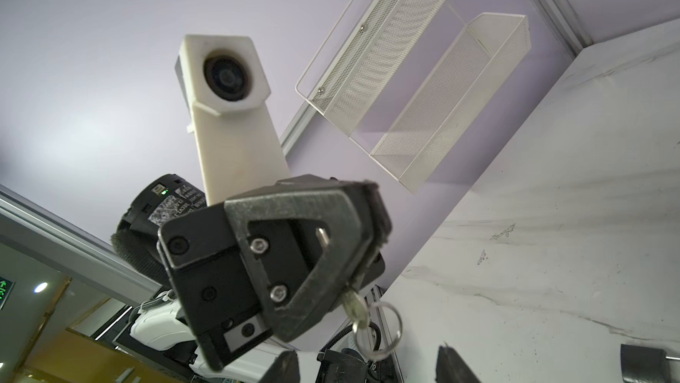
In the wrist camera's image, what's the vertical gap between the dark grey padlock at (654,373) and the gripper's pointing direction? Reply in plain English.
According to the wrist camera, the dark grey padlock at (654,373) sits relative to the claw's center line at 124 mm down.
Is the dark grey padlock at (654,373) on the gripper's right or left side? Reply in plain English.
In this image, the dark grey padlock at (654,373) sits on the gripper's right.
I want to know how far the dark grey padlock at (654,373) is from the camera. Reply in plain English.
The distance from the camera to the dark grey padlock at (654,373) is 218 mm.
